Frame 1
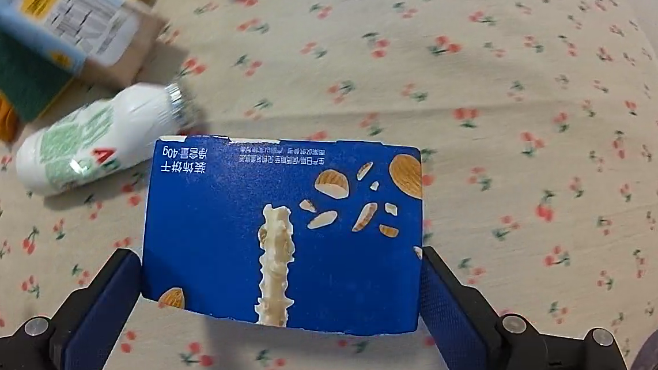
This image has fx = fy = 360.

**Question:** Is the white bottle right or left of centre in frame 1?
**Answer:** Left

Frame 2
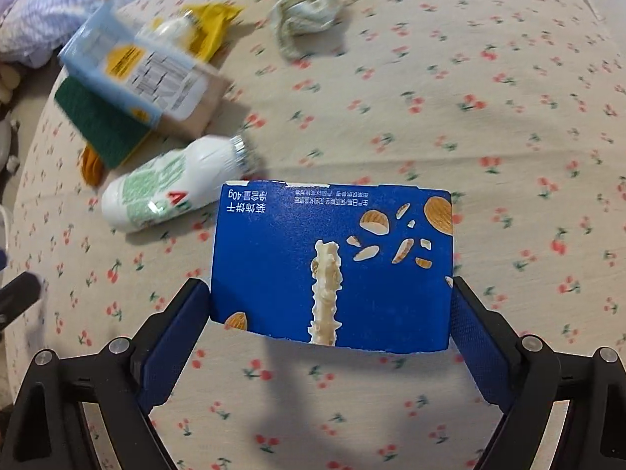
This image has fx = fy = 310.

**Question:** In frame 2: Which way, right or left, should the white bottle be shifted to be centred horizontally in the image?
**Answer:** Right

